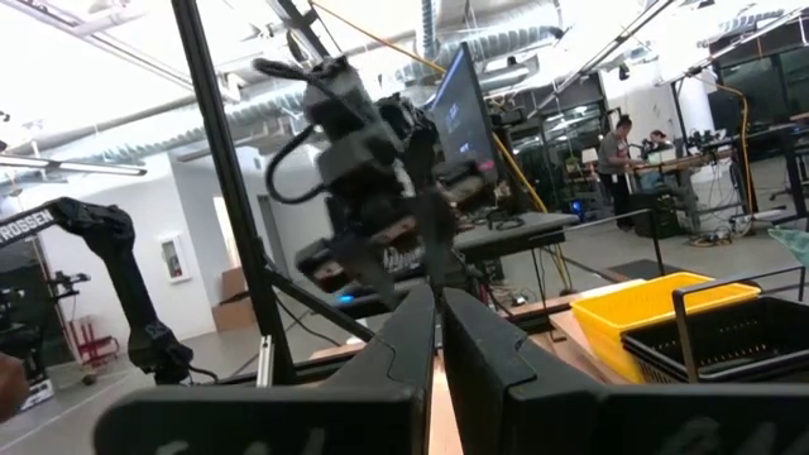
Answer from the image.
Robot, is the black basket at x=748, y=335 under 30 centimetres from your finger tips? no
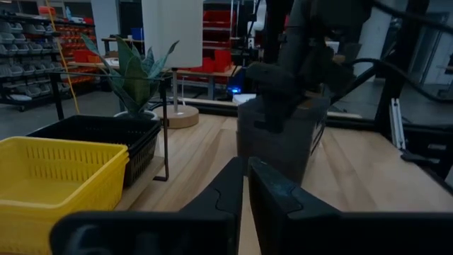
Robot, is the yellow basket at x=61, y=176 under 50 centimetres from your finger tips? yes
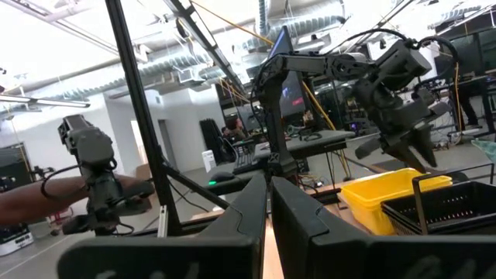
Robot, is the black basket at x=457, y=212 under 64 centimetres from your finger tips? yes
